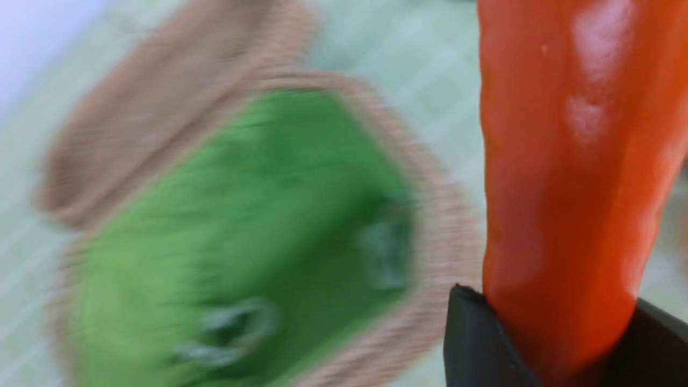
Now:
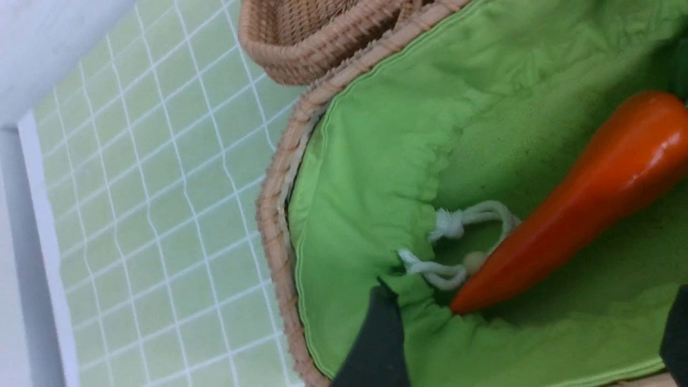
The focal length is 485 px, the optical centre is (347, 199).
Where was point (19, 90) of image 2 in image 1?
out of view
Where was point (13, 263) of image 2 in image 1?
out of view
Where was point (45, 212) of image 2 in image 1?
out of view
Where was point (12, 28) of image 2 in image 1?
out of view
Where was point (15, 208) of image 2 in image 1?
out of view
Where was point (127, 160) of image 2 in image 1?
out of view
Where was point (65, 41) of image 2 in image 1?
out of view
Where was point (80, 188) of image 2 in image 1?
out of view
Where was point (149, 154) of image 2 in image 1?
out of view
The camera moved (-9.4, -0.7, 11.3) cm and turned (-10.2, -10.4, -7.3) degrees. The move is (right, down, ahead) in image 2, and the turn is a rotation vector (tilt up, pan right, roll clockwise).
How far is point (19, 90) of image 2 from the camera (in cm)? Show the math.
In image 1: out of view, so can't triangulate
Depth ≈ 53.8 cm
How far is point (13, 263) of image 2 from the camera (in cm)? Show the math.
In image 1: out of view, so can't triangulate
Depth ≈ 51.0 cm
